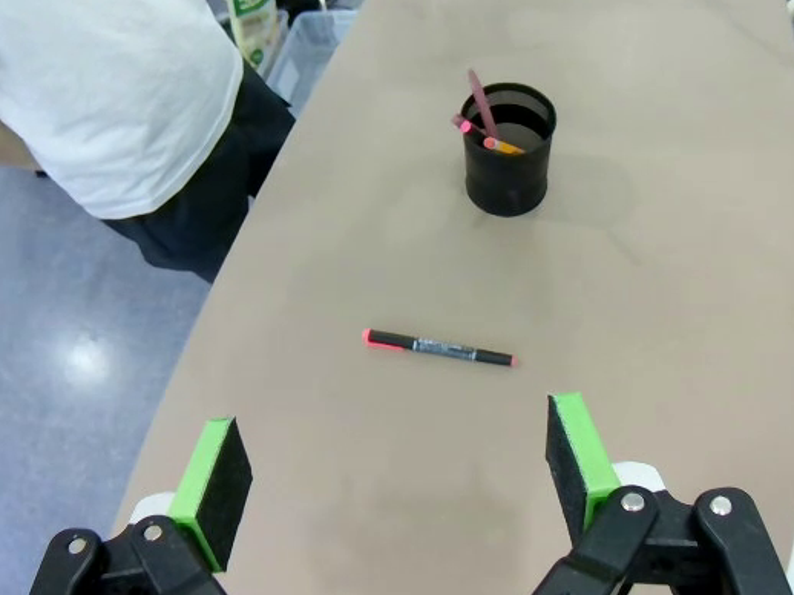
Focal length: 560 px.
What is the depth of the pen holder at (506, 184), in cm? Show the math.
Real size ~ 12.5 cm
Edge pixels: (497, 215), (516, 84)
Size in the image = sqrt((516 - 497)**2 + (215 - 84)**2) = 132 px
Distance from the camera = focal length * real size / size in the image = 560 * 12.5 / 132 = 53.0 cm
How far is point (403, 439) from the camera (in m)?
0.456
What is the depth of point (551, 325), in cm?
47.7
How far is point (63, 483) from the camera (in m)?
1.474
